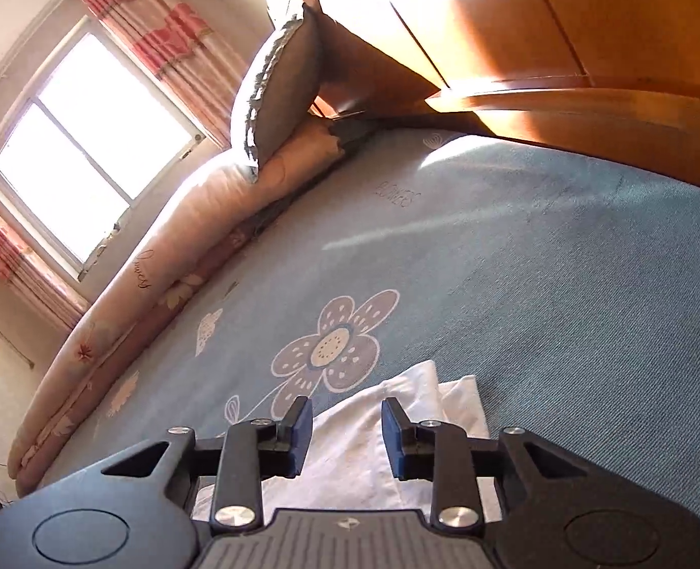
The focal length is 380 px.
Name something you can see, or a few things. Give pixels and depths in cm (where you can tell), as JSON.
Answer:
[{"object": "window", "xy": [87, 133]}, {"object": "rolled pink quilt", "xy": [168, 275]}, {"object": "pillow", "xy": [275, 87]}, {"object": "white garment", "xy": [356, 458], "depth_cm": 15.0}]

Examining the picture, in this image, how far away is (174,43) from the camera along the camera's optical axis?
1733 millimetres

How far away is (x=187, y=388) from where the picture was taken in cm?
35.7

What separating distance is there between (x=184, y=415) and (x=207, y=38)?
236.0cm

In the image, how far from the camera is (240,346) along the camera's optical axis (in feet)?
1.128

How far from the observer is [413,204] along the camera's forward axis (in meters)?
0.329

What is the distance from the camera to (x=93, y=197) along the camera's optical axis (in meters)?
2.120

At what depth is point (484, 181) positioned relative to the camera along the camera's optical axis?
0.938 ft

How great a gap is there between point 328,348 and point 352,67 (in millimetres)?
491

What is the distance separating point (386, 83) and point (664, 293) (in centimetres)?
46.9

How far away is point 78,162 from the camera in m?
1.987

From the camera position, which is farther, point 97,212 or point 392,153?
point 97,212

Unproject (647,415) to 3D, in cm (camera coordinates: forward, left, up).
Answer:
(10.5, -11.4, -4.6)

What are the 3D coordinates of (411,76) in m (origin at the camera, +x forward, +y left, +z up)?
(0.421, -0.076, 0.263)

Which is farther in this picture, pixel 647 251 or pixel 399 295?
pixel 399 295

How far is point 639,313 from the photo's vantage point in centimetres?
13.5

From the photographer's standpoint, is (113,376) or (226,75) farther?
(226,75)

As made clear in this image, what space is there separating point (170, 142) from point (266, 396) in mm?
2450
